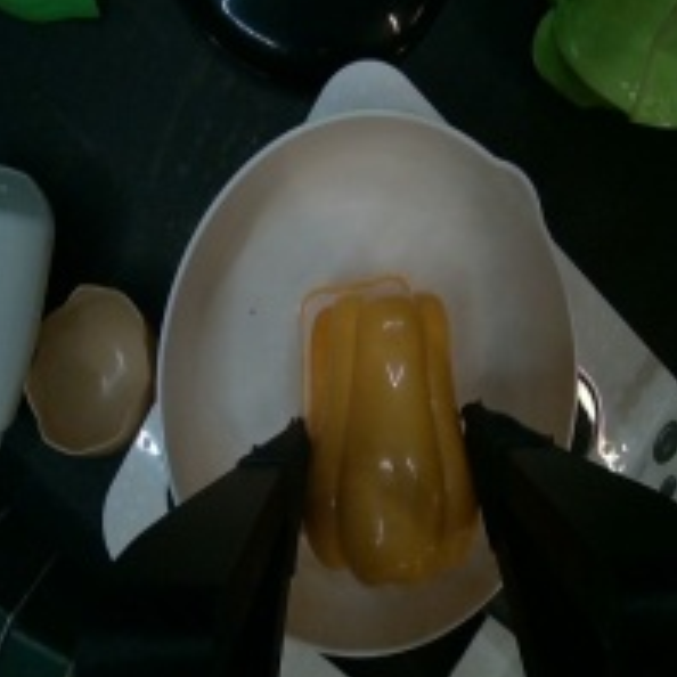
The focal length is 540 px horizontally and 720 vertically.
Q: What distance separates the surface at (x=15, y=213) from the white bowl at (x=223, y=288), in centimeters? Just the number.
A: 6.4
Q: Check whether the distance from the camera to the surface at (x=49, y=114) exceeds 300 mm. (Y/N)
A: N
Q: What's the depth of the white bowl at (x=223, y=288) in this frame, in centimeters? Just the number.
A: 16.1
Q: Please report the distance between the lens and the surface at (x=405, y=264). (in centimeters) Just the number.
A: 17.4
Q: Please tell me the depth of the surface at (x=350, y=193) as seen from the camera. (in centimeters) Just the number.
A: 16.5
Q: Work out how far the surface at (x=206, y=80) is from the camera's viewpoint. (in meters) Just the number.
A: 0.195
